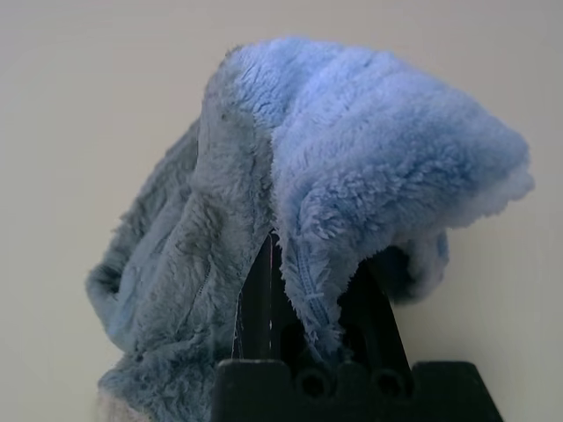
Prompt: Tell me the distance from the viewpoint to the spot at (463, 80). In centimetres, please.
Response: Depth: 20.4 centimetres.

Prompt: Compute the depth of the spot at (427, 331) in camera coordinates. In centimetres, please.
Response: 17.3 centimetres, roughly.

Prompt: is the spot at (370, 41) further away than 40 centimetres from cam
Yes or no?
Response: no

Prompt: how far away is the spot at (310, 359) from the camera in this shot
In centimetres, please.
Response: Roughly 7.9 centimetres.

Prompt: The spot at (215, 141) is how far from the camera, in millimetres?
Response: Close to 110 millimetres.

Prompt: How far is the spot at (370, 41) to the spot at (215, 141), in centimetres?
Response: It's about 14.5 centimetres.

